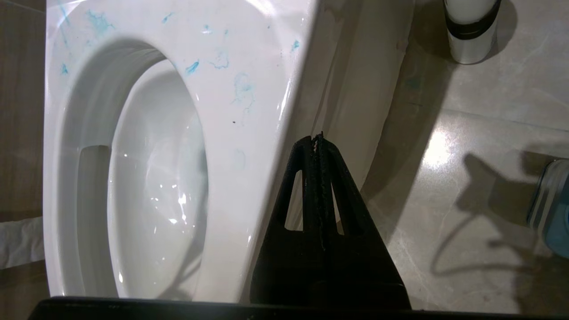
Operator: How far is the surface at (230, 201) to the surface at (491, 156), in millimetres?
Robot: 456 millimetres.
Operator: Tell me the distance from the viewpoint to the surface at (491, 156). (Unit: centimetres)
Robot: 46.5 centimetres.
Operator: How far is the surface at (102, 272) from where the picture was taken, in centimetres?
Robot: 41.8 centimetres.
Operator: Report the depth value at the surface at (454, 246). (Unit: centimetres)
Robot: 49.6 centimetres.
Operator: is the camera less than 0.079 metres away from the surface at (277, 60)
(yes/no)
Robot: No.
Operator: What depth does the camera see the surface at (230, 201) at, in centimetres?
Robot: 20.9 centimetres.
